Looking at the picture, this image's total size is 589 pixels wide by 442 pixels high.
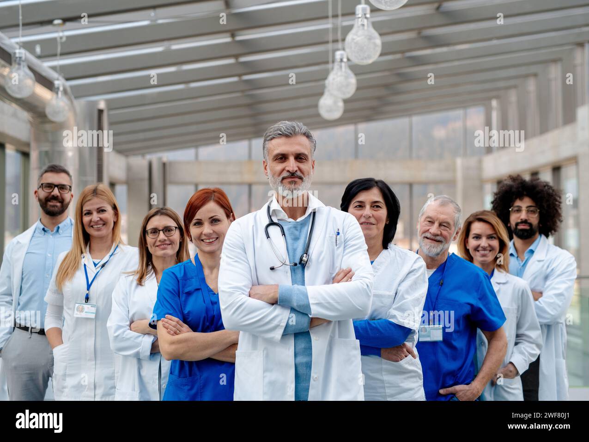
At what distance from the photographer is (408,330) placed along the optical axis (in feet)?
8.63

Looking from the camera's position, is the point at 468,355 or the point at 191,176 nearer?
the point at 468,355

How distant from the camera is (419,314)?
2.66 m

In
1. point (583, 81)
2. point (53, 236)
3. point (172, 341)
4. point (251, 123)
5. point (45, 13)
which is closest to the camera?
point (172, 341)

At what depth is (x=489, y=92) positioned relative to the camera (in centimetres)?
1508

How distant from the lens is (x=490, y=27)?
9.64m

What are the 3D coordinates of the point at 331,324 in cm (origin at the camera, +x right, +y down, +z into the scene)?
(15, 43, 243)

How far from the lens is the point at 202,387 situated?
8.54 ft

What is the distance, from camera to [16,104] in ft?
22.3

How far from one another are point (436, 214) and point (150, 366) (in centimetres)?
171

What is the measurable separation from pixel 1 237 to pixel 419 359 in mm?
8371

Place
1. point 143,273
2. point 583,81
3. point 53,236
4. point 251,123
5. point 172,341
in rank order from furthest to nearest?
point 251,123
point 583,81
point 53,236
point 143,273
point 172,341

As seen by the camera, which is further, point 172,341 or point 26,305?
point 26,305

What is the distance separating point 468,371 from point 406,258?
0.65 metres

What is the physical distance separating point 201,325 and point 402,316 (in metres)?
0.90

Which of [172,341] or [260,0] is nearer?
[172,341]

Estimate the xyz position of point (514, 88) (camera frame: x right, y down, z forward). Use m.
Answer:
(5.55, -3.35, 14.77)

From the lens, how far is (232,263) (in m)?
2.43

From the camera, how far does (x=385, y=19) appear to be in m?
8.75

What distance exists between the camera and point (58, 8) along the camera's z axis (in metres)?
6.96

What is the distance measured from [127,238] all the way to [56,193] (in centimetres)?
1130

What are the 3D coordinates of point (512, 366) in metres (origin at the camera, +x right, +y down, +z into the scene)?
(1.23, 0.82, 3.31)

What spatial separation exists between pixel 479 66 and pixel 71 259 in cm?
1033
